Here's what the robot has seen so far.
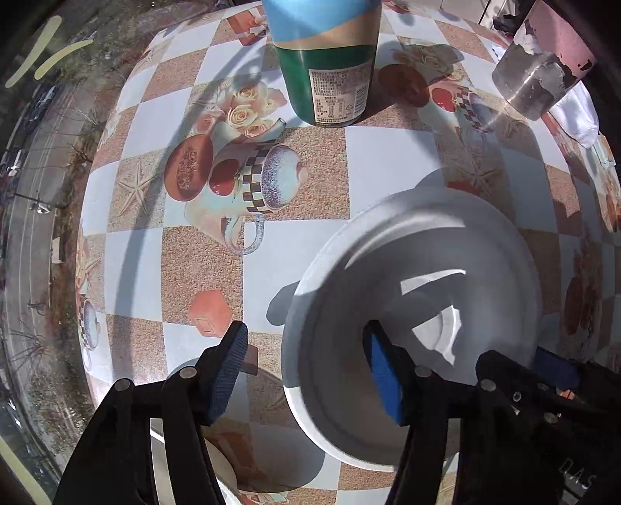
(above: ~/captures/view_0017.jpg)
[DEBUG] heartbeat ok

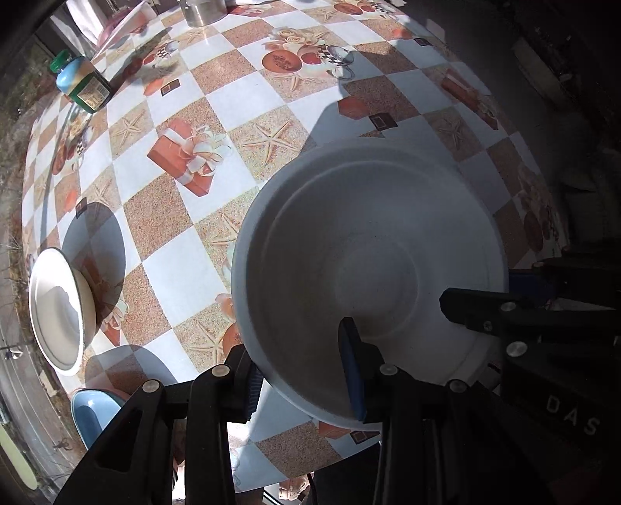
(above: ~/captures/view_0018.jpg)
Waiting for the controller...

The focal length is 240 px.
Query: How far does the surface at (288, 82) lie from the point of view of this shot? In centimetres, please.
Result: 18.9
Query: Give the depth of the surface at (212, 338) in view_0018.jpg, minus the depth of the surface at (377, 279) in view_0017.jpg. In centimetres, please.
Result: 6.4
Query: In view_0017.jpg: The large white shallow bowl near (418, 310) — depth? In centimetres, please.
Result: 11.9
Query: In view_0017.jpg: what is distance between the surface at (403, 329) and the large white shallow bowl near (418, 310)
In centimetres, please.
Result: 1.3
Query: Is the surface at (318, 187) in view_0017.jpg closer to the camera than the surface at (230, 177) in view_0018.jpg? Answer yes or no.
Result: yes
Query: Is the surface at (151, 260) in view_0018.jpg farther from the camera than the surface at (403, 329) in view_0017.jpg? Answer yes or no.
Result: yes
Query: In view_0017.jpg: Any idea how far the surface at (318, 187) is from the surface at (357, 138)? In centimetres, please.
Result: 4.2
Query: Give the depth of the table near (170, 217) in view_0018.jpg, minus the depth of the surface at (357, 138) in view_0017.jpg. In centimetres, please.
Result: 4.8
